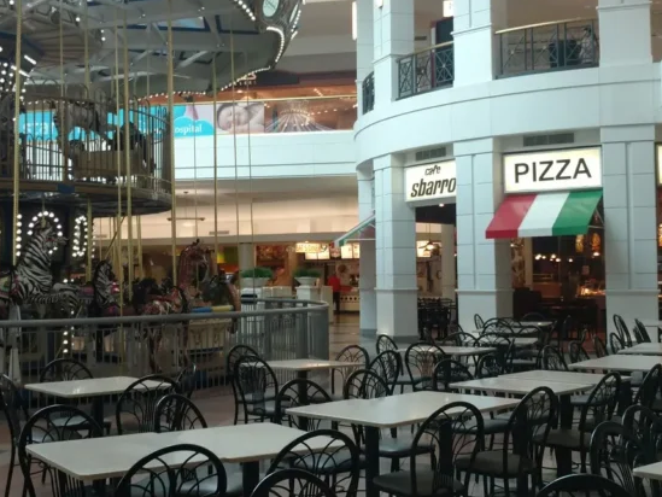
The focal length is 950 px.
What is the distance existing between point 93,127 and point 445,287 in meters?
18.5

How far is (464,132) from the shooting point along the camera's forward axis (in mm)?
17776

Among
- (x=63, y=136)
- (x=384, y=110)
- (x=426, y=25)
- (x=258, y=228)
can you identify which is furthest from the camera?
(x=258, y=228)

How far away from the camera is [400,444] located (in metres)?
6.57

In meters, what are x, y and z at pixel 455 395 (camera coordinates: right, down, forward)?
(0.88, 1.04, 6.79)

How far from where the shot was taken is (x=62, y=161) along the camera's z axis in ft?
41.4

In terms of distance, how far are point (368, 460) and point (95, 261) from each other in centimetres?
1157

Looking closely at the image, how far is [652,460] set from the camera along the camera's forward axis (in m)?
4.63

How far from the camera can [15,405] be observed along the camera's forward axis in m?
6.72

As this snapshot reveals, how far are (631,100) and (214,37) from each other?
23.4 feet

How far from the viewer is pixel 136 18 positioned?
45.8ft

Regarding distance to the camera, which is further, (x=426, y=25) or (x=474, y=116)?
(x=426, y=25)

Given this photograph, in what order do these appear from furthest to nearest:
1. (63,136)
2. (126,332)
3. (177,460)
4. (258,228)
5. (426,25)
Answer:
(258,228)
(426,25)
(63,136)
(126,332)
(177,460)

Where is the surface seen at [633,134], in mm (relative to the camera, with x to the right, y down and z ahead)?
(5160, -1947, 16257)

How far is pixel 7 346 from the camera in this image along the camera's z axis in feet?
33.9

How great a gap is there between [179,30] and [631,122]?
7.77m

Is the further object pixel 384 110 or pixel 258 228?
pixel 258 228

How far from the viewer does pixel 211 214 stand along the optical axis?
113 ft

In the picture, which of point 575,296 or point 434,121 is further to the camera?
point 575,296

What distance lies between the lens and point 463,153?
17895 millimetres

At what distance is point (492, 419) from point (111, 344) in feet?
16.2

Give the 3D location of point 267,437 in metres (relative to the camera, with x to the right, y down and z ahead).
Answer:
(-0.35, 1.04, 5.23)

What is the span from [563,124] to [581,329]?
18.6ft
